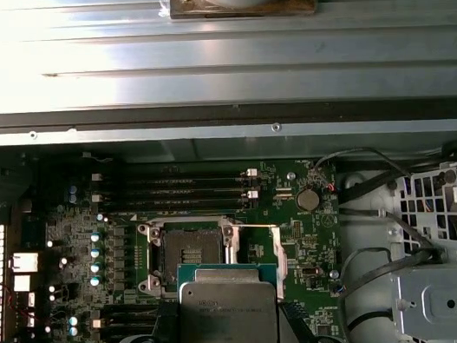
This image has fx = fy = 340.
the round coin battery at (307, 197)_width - 0.02 m
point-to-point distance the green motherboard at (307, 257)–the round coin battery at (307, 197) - 0.06 m
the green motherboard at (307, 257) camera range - 0.33 m
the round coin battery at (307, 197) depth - 0.33 m
